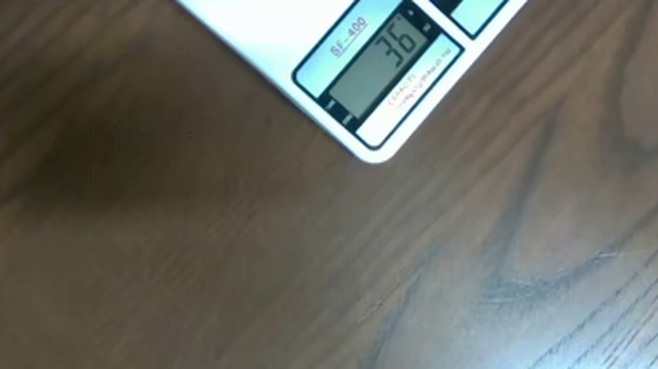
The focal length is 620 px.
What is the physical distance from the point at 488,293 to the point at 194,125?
0.560 ft

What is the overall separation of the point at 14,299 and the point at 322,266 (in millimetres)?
156

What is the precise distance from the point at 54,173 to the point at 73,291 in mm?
61

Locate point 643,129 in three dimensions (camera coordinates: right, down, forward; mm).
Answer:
(160, -28, 316)

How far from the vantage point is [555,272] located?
30.9cm

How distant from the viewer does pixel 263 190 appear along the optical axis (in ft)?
1.031

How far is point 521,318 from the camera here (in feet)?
1.007

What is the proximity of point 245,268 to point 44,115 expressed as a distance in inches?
5.09

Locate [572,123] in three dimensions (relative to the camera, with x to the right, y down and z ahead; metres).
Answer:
(0.124, -0.031, 0.316)

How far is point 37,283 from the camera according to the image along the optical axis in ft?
1.019

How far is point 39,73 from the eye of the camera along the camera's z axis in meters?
0.321

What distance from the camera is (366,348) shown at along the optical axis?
30.6cm

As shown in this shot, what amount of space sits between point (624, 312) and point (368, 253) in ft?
0.433

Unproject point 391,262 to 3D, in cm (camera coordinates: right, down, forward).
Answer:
(3.1, 4.0, 31.0)

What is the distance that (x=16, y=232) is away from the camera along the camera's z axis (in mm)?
313

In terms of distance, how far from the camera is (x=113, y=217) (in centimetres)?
31.4

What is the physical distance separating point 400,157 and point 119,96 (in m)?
0.146

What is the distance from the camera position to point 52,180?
0.316 m
